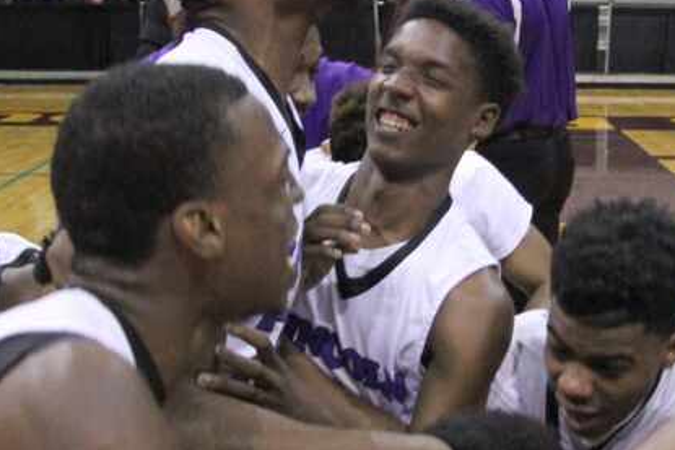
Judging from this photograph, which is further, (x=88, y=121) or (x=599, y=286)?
(x=599, y=286)

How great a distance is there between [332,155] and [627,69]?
13.8 metres

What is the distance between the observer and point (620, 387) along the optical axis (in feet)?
8.36

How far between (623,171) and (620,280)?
9050 mm

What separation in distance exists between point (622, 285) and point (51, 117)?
487 inches

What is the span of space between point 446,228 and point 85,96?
4.01ft

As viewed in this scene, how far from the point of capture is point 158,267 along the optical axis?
163 cm

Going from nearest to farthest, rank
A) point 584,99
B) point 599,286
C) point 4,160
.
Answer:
point 599,286 < point 4,160 < point 584,99

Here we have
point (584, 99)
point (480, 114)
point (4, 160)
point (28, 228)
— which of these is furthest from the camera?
point (584, 99)

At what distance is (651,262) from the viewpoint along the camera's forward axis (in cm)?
254

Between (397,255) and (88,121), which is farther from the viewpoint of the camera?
(397,255)

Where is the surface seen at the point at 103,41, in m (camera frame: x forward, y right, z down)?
(16.42, -2.63, -2.06)

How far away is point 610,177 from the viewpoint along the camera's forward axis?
11.0 m

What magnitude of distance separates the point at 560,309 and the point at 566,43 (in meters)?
3.62

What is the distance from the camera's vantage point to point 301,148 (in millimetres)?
2689

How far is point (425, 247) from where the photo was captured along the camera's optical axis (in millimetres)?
2678

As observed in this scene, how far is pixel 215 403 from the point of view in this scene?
75.1 inches

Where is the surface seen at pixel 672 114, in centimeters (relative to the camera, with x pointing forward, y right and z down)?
(1505, 341, -113)

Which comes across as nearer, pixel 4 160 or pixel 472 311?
pixel 472 311

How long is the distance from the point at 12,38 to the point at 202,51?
571 inches

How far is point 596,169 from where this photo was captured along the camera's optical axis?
11.4 meters

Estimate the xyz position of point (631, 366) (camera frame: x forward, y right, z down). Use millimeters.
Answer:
(2537, 506, 243)

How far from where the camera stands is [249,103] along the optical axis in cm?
168
